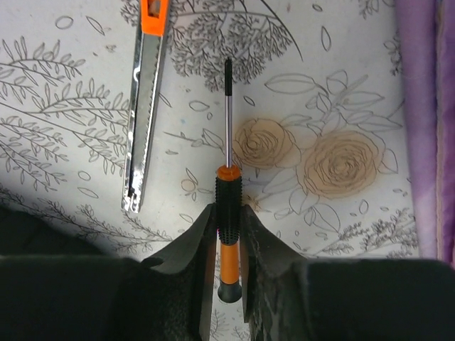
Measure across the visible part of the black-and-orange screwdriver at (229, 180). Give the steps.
Real size: about 1.2 cm
Opposite edges: (216, 180), (241, 180)
Apparent size = 241 - 216 = 25 px
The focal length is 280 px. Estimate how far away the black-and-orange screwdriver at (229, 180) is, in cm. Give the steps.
Distance from the camera = focal length * real size / apparent size = 280 * 1.2 / 25 = 13.4 cm
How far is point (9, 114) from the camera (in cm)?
12.8
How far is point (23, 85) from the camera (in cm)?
12.0
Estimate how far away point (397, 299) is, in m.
0.03
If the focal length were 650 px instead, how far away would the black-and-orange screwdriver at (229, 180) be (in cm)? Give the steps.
Distance from the camera = focal length * real size / apparent size = 650 * 1.2 / 25 = 31.2 cm
